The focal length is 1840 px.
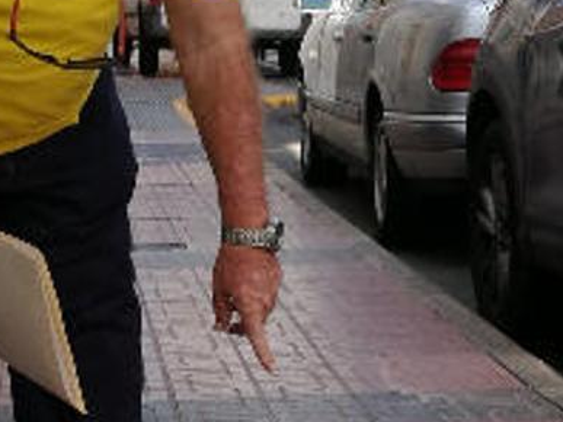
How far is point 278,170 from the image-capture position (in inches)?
458

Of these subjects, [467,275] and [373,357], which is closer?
[373,357]

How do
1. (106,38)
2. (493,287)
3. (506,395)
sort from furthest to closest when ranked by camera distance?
1. (493,287)
2. (506,395)
3. (106,38)

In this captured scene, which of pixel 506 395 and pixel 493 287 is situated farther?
pixel 493 287

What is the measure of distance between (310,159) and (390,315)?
16.1 ft

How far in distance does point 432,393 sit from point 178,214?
13.6 feet

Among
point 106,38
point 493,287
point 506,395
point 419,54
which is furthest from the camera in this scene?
point 419,54

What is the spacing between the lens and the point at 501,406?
190 inches

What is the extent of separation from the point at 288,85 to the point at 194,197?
12.2m

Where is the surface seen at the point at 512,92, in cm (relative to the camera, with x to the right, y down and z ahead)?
(73, -37, 590)

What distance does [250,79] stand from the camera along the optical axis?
120 inches

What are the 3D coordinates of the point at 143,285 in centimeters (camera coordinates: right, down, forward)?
(-51, 28, 685)

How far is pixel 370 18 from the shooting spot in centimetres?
874

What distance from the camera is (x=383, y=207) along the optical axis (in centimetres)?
839

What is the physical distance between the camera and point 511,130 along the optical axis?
594 cm

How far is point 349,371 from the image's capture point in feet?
17.3

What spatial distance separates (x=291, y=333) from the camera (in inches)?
230

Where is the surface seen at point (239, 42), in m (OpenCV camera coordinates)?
(-0.07, -0.27, 3.01)

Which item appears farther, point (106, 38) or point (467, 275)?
point (467, 275)

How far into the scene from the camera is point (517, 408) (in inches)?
189

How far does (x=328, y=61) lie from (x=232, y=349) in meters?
4.47

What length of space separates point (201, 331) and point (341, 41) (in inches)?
148

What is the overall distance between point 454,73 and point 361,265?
96cm
